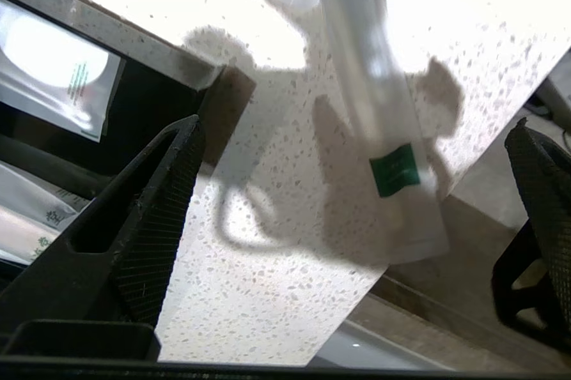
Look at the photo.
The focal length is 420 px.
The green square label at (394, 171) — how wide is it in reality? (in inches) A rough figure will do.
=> roughly 1 inch
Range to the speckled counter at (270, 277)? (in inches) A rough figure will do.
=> roughly 12 inches
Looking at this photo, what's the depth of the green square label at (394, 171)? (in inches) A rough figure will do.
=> roughly 10 inches
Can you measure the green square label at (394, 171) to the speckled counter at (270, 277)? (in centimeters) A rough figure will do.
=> roughly 12 centimeters
